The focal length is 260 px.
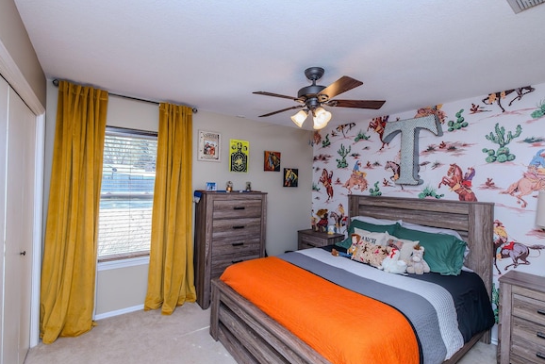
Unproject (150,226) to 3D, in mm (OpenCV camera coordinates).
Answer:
(-1466, 535, 3066)

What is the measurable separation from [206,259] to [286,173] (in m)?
1.86

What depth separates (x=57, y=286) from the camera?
93.2 inches

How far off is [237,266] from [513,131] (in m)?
2.91

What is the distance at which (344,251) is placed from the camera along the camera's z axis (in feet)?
10.2

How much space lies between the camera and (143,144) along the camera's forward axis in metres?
3.01

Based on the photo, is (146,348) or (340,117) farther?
(340,117)

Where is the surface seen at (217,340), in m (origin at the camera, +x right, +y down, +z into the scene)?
(-0.52, 1.49, 2.42)

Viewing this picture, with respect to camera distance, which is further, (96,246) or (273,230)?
(273,230)

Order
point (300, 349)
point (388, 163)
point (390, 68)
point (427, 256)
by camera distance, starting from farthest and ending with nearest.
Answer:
1. point (388, 163)
2. point (427, 256)
3. point (390, 68)
4. point (300, 349)

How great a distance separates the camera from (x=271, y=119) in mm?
3808

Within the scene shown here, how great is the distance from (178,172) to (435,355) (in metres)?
2.81

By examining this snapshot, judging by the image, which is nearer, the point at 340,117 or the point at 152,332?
the point at 152,332

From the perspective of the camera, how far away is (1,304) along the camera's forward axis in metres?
1.44

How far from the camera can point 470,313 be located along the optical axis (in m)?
2.23

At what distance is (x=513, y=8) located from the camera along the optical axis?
1421 mm

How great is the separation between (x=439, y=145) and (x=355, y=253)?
5.23 ft

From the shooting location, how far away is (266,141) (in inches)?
158

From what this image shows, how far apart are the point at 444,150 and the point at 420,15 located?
2016 mm

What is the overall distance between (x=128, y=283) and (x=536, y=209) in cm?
411

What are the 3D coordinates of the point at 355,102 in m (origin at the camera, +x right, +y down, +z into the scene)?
(0.65, -0.63, 2.10)

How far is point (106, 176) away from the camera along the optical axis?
2787mm

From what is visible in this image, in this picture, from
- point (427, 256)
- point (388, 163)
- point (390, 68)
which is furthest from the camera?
point (388, 163)
